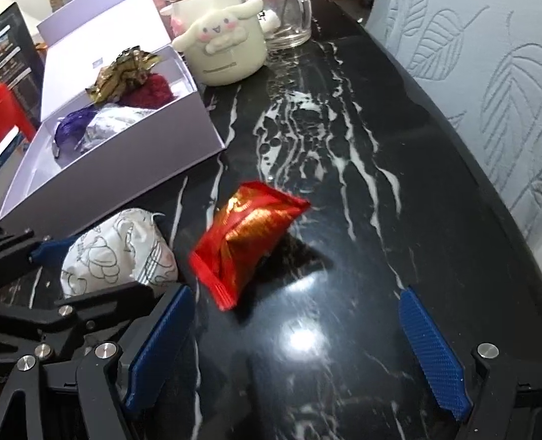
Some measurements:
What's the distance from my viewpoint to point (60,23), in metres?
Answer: About 0.387m.
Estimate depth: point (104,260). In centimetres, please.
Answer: 14.0cm from the camera.
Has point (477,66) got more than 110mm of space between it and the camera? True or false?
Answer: true
